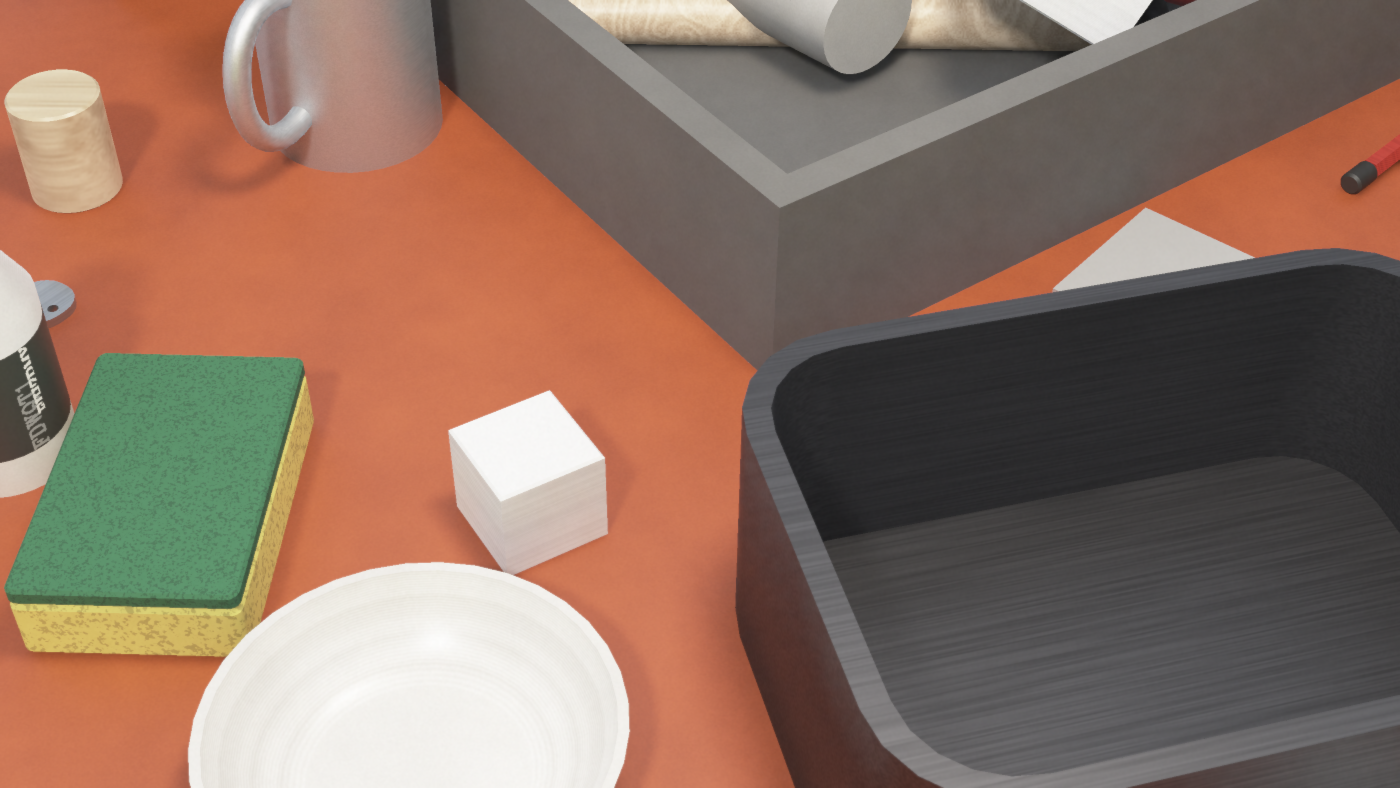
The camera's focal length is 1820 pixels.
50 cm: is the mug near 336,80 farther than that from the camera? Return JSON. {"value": true}
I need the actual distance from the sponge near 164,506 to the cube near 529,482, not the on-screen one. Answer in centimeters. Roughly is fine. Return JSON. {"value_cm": 11}
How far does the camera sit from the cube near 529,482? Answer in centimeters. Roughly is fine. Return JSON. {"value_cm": 54}
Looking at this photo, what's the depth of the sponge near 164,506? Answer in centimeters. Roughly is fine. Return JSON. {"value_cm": 54}
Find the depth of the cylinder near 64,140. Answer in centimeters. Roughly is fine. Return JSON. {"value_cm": 67}
